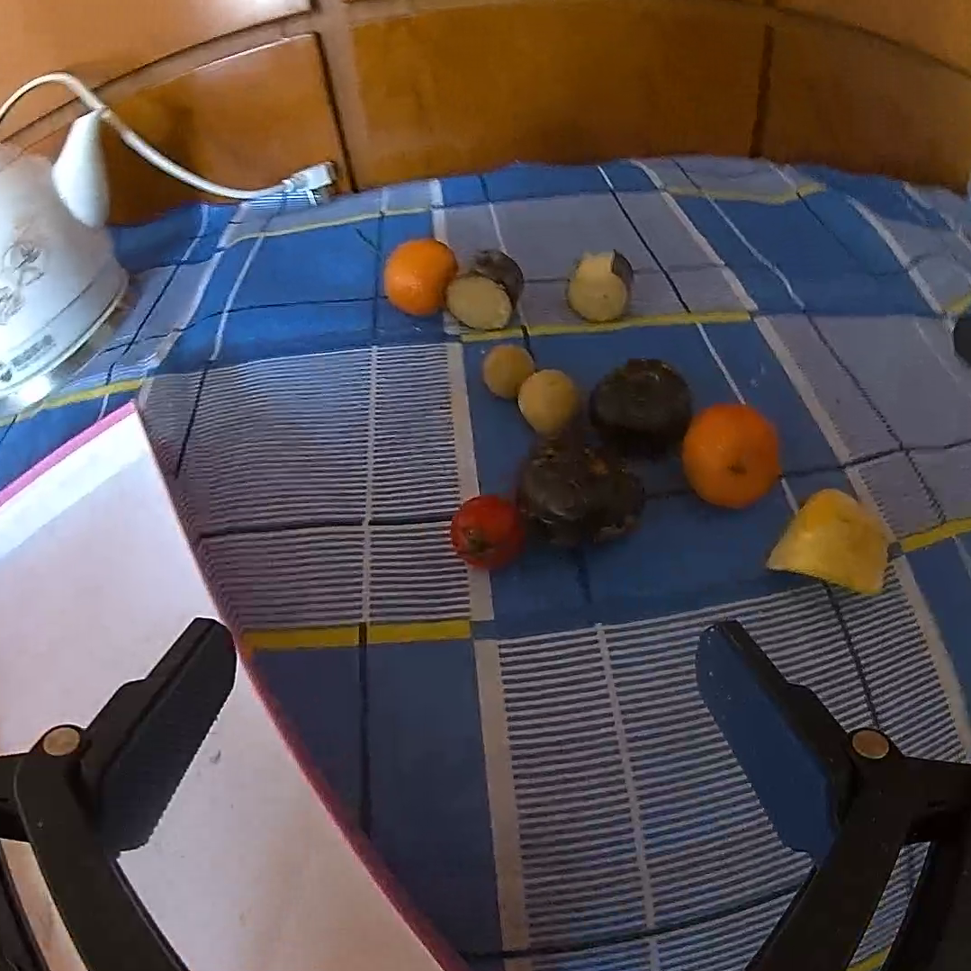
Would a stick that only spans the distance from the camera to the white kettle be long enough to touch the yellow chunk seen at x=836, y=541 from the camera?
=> yes
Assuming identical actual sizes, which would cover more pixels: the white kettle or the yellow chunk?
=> the yellow chunk
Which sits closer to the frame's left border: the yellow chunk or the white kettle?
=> the white kettle
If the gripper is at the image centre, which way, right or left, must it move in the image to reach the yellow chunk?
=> right
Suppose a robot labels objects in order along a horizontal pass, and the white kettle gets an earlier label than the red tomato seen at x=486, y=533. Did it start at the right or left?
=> left
